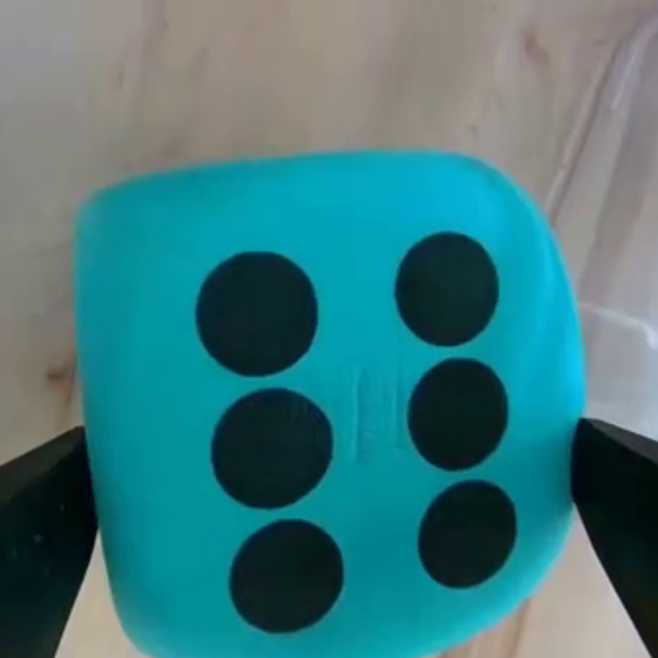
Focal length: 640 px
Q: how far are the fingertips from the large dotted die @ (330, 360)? 0.024 m, roughly.
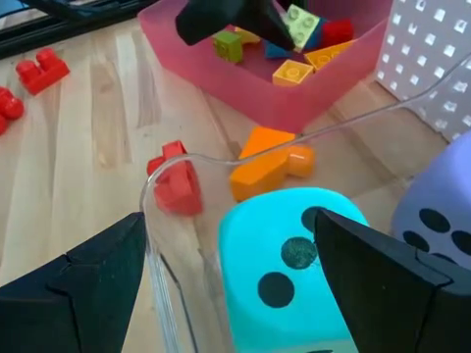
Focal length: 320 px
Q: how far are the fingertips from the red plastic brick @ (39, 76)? 0.447 m, roughly.
